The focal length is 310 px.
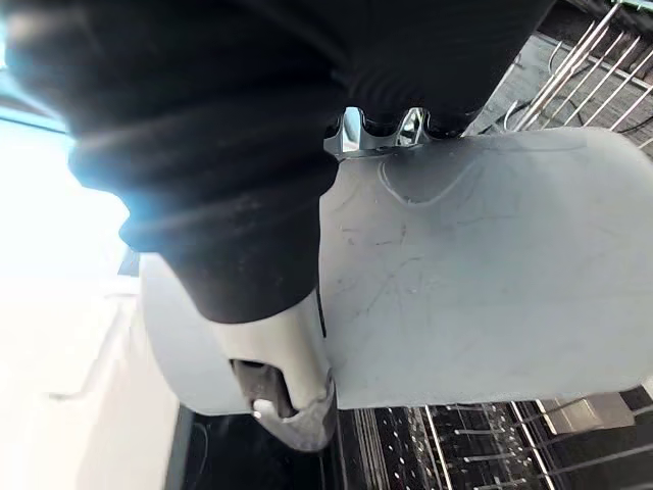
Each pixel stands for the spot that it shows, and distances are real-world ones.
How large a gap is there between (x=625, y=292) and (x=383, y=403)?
68mm

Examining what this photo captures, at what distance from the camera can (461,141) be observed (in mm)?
92

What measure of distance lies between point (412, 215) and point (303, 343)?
0.04 meters

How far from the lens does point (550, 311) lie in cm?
8.0

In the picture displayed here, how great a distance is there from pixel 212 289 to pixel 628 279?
0.329ft

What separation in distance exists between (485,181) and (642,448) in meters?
0.37

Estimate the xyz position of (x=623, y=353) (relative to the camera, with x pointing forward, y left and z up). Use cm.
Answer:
(7.8, -7.7, -2.4)

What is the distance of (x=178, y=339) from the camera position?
0.09 meters

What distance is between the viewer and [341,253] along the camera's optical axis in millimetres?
87

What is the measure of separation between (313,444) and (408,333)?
4.0 cm

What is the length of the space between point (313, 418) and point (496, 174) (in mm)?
81

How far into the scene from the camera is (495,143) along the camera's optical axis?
91 millimetres

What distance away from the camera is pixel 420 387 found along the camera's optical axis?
8.4cm

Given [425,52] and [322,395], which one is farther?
[322,395]

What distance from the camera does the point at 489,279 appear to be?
82 millimetres

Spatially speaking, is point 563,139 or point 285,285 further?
point 563,139

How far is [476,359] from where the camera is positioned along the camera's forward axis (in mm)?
82

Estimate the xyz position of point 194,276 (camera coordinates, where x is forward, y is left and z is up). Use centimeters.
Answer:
(6.2, 2.5, -0.4)

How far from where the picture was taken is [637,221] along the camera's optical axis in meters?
0.08

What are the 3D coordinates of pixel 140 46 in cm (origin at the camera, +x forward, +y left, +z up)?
(3.8, 2.2, 2.6)
